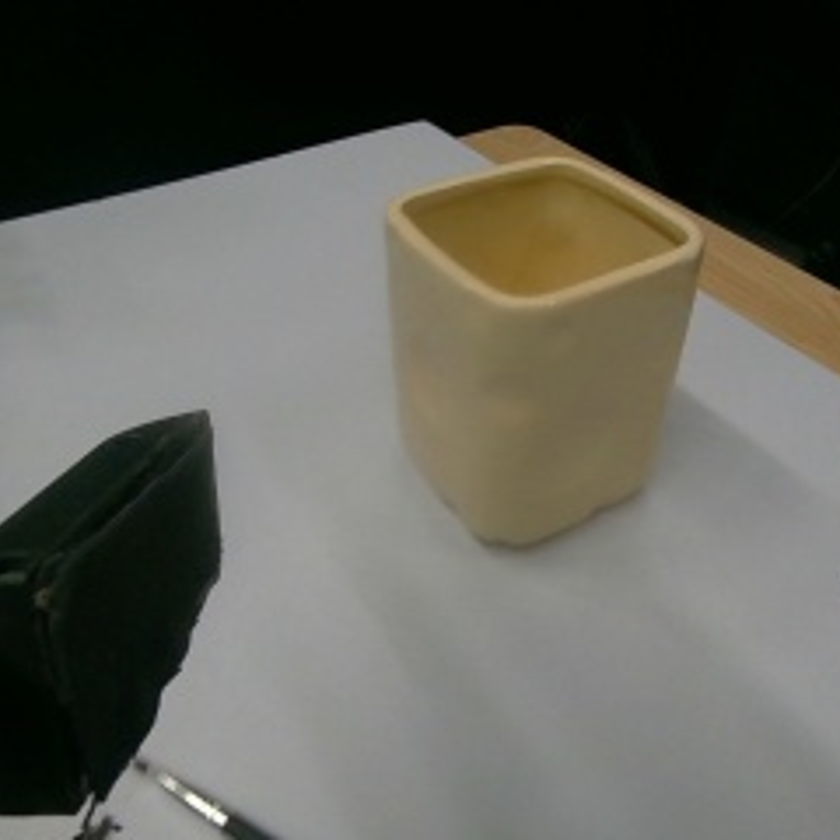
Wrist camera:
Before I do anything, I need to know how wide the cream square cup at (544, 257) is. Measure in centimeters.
9.9 centimeters
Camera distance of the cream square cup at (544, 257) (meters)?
0.297 meters
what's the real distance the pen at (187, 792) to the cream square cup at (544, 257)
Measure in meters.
0.219 meters
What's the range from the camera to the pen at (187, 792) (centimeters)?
21.8 centimeters
